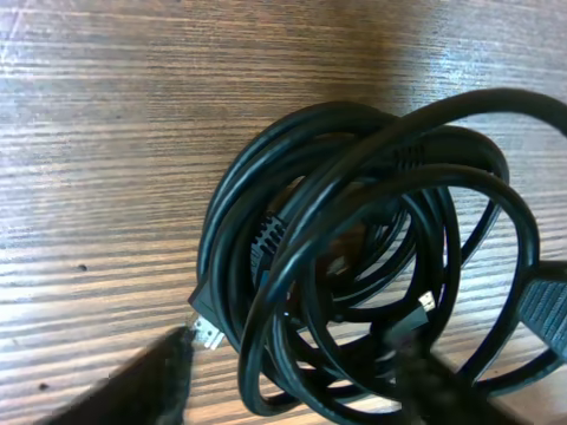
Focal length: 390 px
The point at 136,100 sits 5.1 in from the camera.
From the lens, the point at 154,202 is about 5.7 in away.
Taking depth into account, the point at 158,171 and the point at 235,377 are 4.4 in apart.
